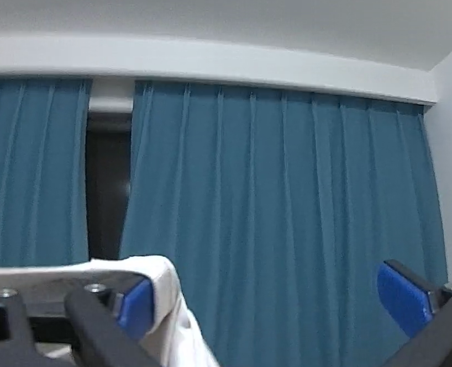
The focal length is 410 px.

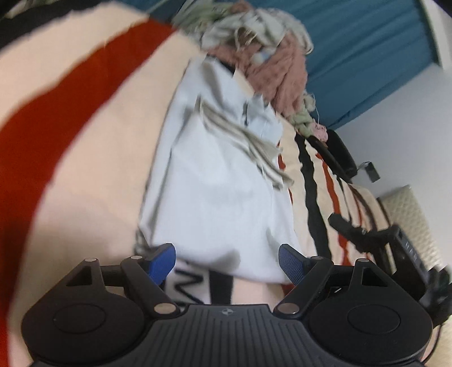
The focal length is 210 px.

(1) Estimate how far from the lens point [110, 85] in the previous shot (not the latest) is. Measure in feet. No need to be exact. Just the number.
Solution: 7
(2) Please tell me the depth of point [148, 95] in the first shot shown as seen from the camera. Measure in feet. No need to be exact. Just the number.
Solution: 7
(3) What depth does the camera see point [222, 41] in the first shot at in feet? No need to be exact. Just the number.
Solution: 7
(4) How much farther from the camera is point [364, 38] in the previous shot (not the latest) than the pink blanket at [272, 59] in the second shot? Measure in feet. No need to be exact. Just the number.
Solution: 3
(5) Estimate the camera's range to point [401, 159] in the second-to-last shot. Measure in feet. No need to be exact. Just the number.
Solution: 7
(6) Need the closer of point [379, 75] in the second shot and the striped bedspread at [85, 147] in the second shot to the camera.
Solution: striped bedspread at [85, 147] in the second shot
